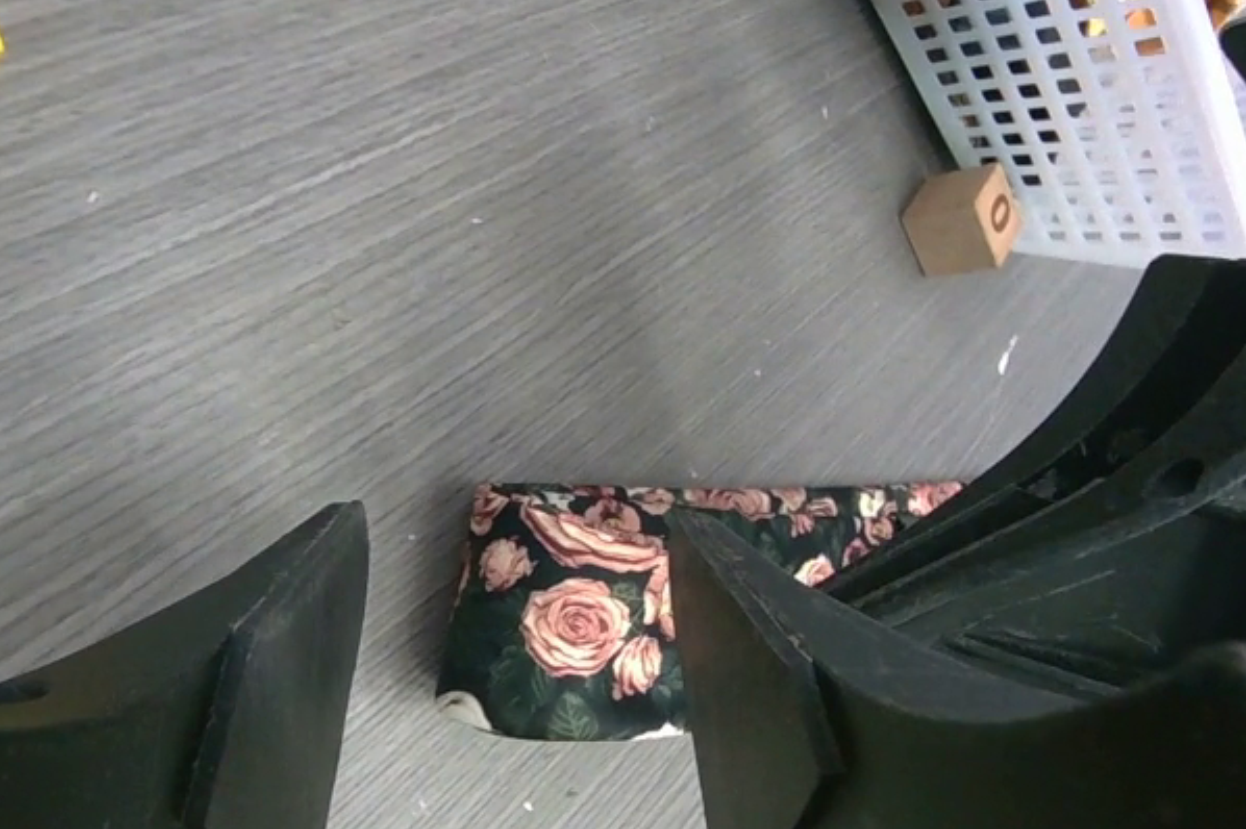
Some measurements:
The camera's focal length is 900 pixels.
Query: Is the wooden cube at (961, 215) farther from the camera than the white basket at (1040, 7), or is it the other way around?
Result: The wooden cube
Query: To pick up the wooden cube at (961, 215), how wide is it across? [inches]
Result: 1.6 in
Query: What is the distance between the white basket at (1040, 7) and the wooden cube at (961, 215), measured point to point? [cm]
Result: 7.5 cm
